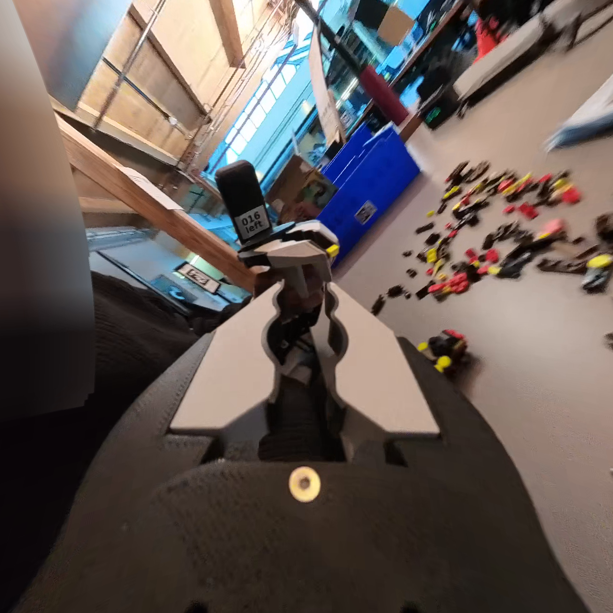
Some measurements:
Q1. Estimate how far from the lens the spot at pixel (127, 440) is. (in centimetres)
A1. Roughly 6.1 centimetres.

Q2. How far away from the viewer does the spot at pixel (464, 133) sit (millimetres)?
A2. Estimated at 448 millimetres.

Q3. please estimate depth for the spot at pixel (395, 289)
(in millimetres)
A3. It's roughly 307 millimetres from the lens.

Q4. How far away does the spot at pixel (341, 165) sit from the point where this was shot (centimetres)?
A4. 82.2 centimetres or so.

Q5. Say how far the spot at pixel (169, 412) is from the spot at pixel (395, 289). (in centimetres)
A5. I'd say 28.3 centimetres.

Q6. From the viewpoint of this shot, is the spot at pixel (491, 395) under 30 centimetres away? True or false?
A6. true

